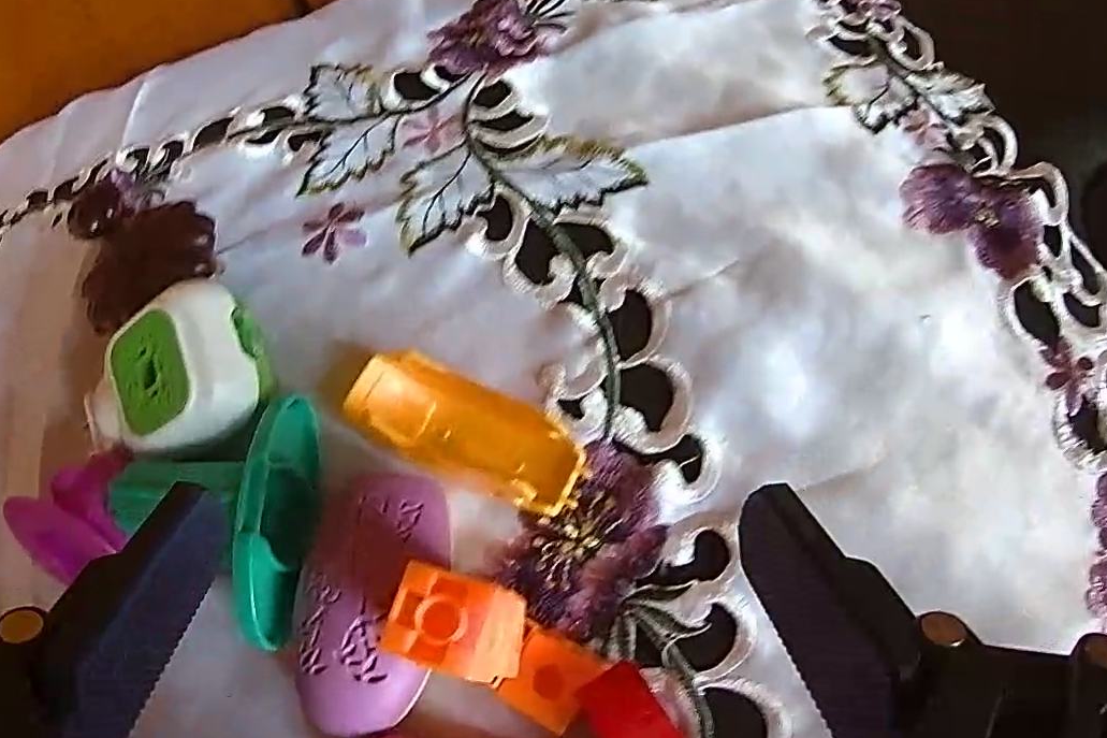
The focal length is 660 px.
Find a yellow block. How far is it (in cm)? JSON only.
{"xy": [463, 433], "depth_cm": 17.8}
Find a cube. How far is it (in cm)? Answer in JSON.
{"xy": [178, 369], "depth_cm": 18.3}
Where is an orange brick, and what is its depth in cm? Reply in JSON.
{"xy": [457, 626], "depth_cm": 11.5}
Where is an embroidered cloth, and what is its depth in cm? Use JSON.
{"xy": [763, 234], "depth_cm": 21.2}
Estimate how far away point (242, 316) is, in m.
0.197
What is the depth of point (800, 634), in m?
0.082
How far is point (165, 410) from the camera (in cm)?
18.2
